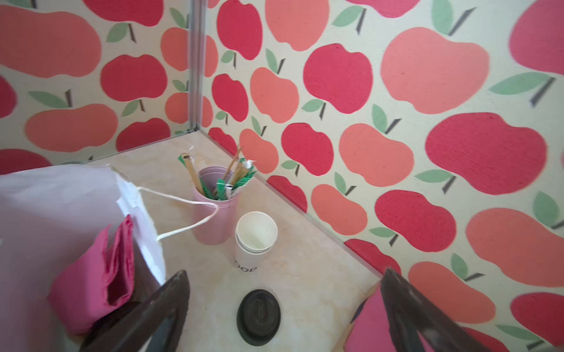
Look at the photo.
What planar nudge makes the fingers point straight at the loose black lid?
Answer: The offset is 4.9cm to the left and 33.8cm down.
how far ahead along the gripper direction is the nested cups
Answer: It's 26.9cm.
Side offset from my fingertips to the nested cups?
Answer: That's 6.1cm to the left.
